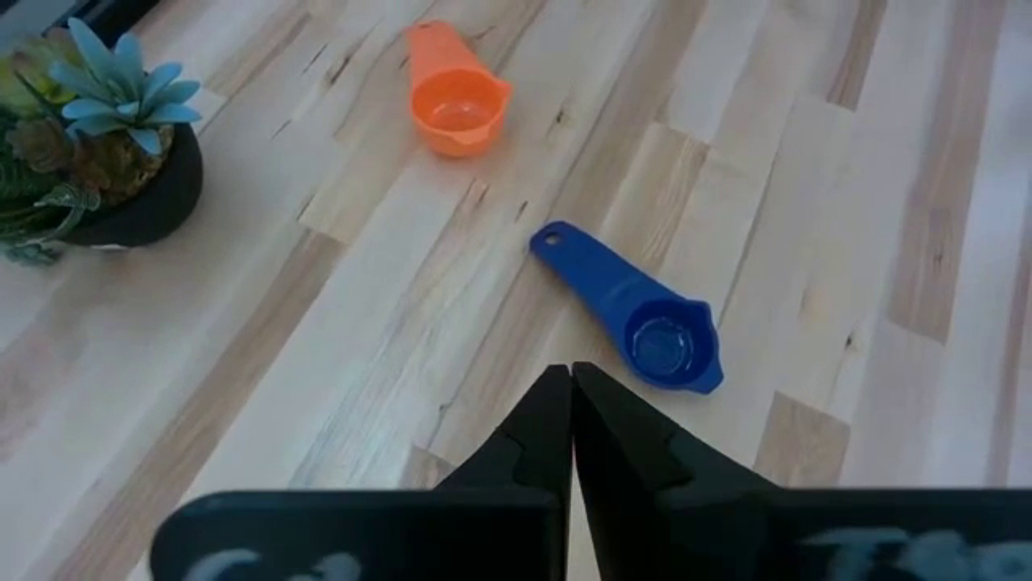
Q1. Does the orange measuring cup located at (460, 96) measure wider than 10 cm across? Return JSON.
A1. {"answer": false}

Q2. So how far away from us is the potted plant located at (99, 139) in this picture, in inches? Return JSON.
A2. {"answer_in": 9.1}

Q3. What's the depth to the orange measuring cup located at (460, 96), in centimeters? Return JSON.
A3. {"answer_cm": 34.5}

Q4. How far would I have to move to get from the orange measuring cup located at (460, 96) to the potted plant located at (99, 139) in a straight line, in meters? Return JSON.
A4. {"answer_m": 0.197}

